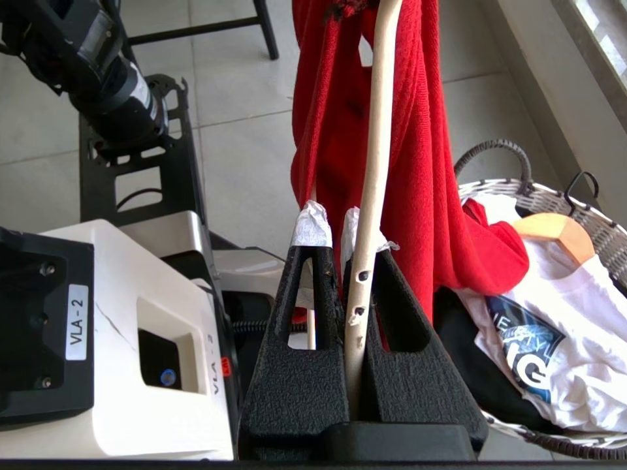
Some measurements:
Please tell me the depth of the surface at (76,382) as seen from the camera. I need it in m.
about 0.206 m

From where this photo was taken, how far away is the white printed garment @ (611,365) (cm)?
about 53.0 cm

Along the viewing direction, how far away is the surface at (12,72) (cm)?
about 127.9 cm

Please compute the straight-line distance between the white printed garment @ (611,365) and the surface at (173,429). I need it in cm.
about 52.5 cm

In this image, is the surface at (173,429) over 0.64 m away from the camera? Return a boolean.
false

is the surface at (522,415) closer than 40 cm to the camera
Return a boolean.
false

